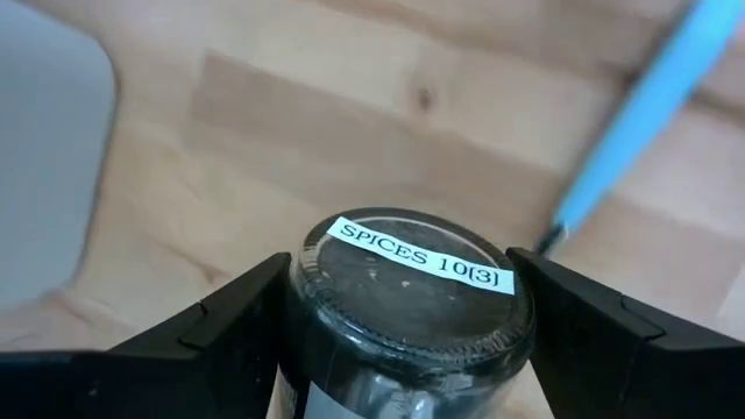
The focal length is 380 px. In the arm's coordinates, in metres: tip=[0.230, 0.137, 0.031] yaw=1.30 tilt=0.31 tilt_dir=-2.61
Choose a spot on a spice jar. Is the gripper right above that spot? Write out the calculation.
Spice jar: at (408, 297)
Going straight down, the gripper lands at: (407, 274)
Gap right in the image ≈ 0.004 m
Gap up in the image ≈ 0.005 m, after correcting for the viewing angle (in raw pixels, the point is below the landing spot)
Image right, in the arm's axes = (cos(yaw), sin(yaw)) = (cos(1.30), sin(1.30)) = (0.267, 0.964)
Image up, in the arm's axes = (-sin(yaw), cos(yaw)) = (-0.964, 0.267)
Move = gap right × image right + gap up × image up = 0.004 × (0.267, 0.964) + 0.005 × (-0.964, 0.267) = (-0.004, 0.005) m
New position = tip + move = (0.230, 0.137) + (-0.004, 0.005) = (0.226, 0.142) m
Distance to move = √((-0.004)² + 0.005²) = 0.006 m
Lined up (within 0.02 m)? 0.006 < 0.02, so yes
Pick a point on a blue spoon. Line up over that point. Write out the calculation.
Blue spoon: at (634, 122)
Going straight down, the gripper lands at: (407, 274)
Gap right in the image ≈ 0.070 m
Gap up in the image ≈ 0.045 m
Image right, in the arm's axes = (cos(yaw), sin(yaw)) = (cos(1.30), sin(1.30)) = (0.267, 0.964)
Image up, in the arm's axes = (-sin(yaw), cos(yaw)) = (-0.964, 0.267)
Move = gap right × image right + gap up × image up = 0.070 × (0.267, 0.964) + 0.045 × (-0.964, 0.267) = (-0.025, 0.079) m
New position = tip + move = (0.230, 0.137) + (-0.025, 0.079) = (0.205, 0.216) m
Distance to move = √((-0.025)² + 0.079²) = 0.083 m
Lined up before moving (within 0.02 m)? 0.083 ≥ 0.02, so no
